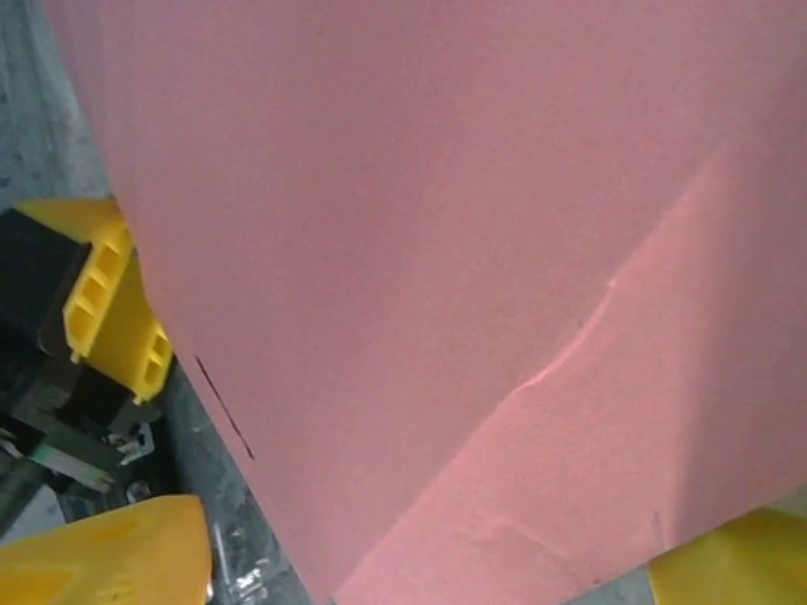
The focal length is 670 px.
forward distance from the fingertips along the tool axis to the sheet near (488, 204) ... 1.1 inches
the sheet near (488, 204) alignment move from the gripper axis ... right 0.4 inches, up 1.5 inches
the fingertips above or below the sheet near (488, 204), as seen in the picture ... below
